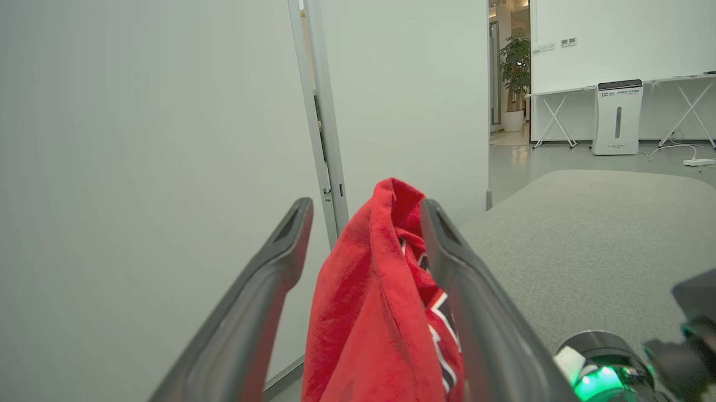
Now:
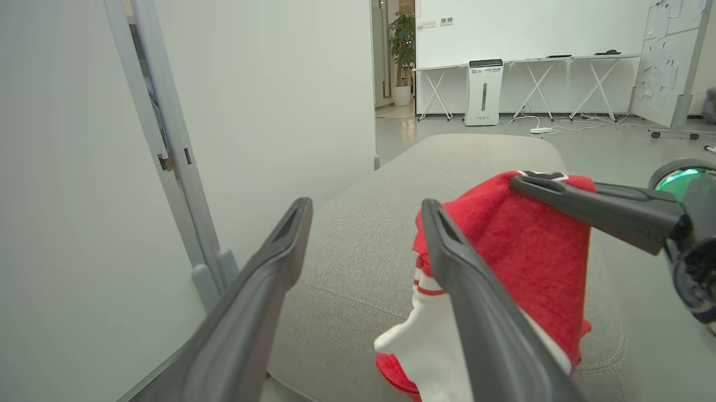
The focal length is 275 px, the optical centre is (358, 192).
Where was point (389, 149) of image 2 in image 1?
[500, 182]
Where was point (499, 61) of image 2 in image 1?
[637, 82]
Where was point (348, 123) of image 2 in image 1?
[463, 159]
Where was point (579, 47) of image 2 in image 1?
out of view
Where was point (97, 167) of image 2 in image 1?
[287, 198]
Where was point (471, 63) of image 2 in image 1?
[600, 86]
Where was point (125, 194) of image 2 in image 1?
hidden
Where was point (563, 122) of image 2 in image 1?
out of view
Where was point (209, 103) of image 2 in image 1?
[357, 149]
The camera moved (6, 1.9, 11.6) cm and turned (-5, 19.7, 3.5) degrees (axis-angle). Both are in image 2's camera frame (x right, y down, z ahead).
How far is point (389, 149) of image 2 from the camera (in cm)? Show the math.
In image 1: (500, 182)
Lens distortion: small
Corrected for the turn = (500, 182) rotated by (5, -19.7, -3.5) degrees = (394, 155)
Shift in y = 155 - 149 = 6 px, too small to triangulate
Depth by eye ≈ 272.5 cm
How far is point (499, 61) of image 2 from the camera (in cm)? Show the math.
In image 1: (637, 82)
Lens distortion: too large to triangulate
Depth by eye ≈ 297.5 cm
